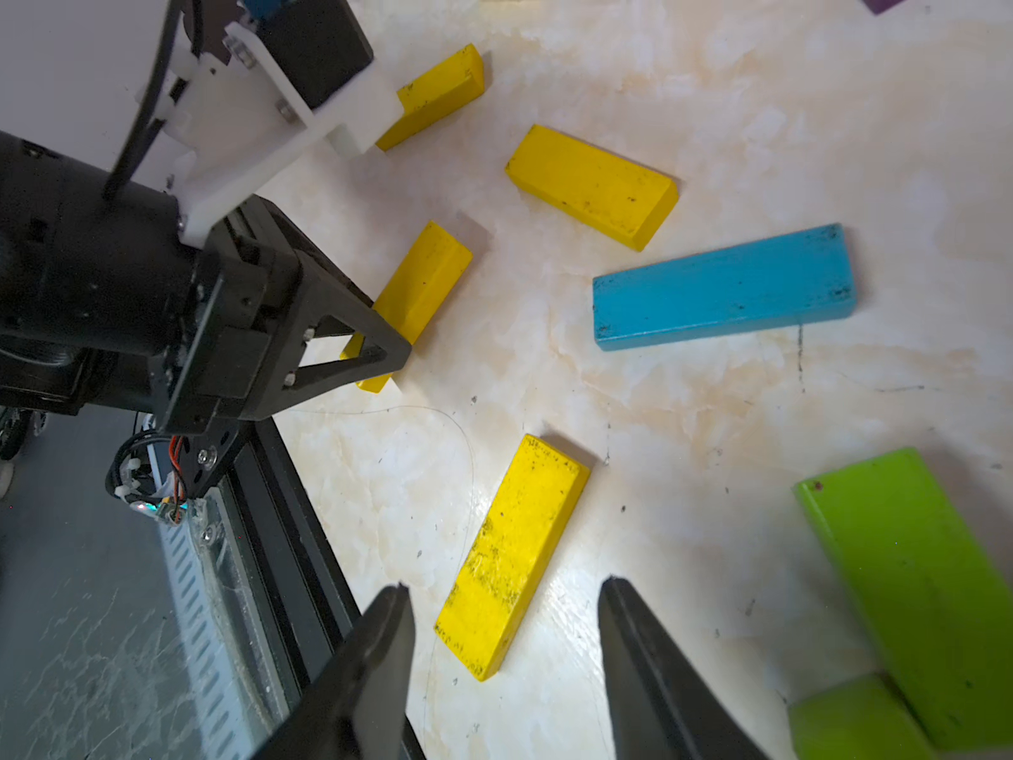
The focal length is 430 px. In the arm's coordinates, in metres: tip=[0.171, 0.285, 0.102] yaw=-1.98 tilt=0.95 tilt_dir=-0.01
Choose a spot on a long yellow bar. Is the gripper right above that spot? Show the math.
Long yellow bar: at (514, 553)
Going straight down, the gripper lands at: (618, 583)
Offset right in the image ≈ -0.038 m
Offset up in the image ≈ 0.010 m
Image right, in the arm's axes = (cos(yaw), sin(yaw)) = (cos(-1.98), sin(-1.98)) = (-0.398, -0.917)
Image up, in the arm's axes = (-sin(yaw), cos(yaw)) = (0.917, -0.398)
Move = offset right · image right + offset up · image up = -0.038 · (-0.398, -0.917) + 0.010 · (0.917, -0.398) = (0.024, 0.031) m
Goal = tip + move = (0.171, 0.285) + (0.024, 0.031) = (0.195, 0.316) m
Distance to move = √(0.024² + 0.031²) = 0.039 m
Lined up (within 0.02 m)? 0.039 ≥ 0.02, so no
